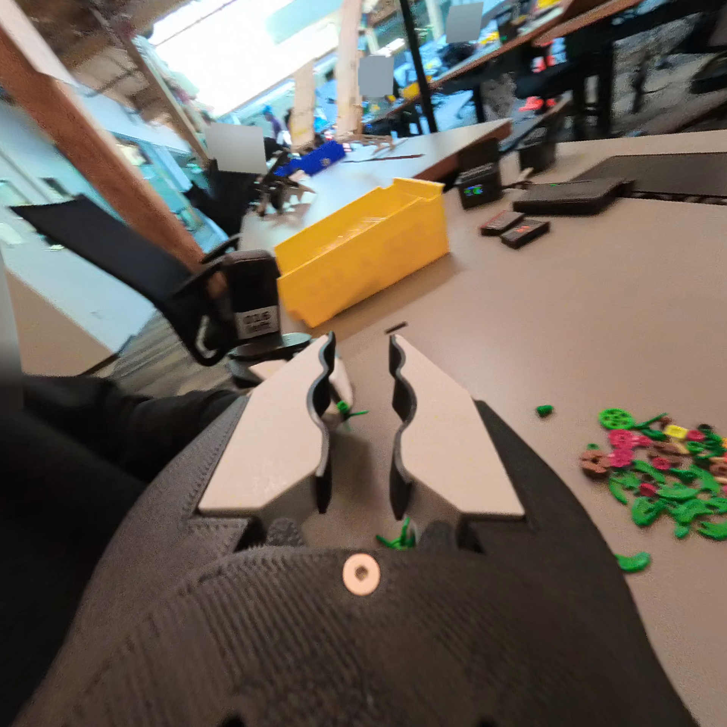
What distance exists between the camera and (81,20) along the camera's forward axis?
4.010 metres

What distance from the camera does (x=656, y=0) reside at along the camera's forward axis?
1.310 meters

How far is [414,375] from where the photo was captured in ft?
0.342

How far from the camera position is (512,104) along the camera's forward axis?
2.860m

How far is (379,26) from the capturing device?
16.247 ft

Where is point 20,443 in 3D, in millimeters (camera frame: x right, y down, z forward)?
(-281, 65, 249)

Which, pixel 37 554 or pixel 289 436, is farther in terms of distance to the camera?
pixel 37 554

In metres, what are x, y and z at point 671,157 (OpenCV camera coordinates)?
(0.428, -0.287, 0.424)

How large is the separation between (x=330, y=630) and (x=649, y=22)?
221.6cm

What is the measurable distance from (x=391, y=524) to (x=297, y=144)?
264.8 cm

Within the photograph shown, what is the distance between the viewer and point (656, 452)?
190 millimetres

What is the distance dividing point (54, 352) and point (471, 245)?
452.9 centimetres

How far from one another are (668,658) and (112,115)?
7.370m

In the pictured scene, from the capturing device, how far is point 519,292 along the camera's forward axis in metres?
0.359

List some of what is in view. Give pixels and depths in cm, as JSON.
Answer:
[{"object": "wide grey worktable", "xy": [590, 314], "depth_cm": 29.3}, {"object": "yellow plastic parts bin", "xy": [365, 251], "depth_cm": 45.8}]

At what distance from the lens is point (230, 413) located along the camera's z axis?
0.287 feet

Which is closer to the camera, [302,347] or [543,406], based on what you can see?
[543,406]

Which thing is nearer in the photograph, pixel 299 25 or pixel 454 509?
pixel 454 509
